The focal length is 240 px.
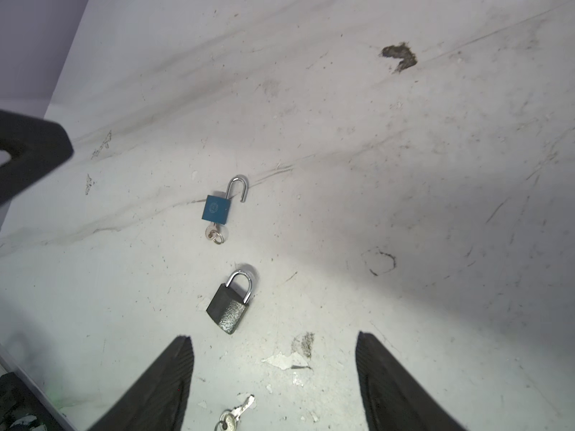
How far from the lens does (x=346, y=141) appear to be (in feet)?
0.719

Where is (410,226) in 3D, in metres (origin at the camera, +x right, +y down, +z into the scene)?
(0.094, 0.008, 0.195)

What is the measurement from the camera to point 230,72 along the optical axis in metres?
0.272

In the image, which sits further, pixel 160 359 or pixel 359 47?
pixel 359 47

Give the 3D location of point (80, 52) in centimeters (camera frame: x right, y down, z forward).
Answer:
(-34.5, -25.4, 37.2)

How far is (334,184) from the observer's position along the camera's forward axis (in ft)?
0.710

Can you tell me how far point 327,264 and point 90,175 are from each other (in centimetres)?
33.8

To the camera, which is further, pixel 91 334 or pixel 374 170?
pixel 91 334

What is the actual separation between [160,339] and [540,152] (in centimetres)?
35.1

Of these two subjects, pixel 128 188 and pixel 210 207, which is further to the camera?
pixel 128 188

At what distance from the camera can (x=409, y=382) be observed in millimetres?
72

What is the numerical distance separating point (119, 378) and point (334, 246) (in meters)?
0.260

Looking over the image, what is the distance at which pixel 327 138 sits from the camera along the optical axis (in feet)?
0.738

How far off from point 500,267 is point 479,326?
0.130 ft

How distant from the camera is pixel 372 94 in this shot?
0.219 meters

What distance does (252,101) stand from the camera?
0.255 meters

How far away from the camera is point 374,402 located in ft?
0.277
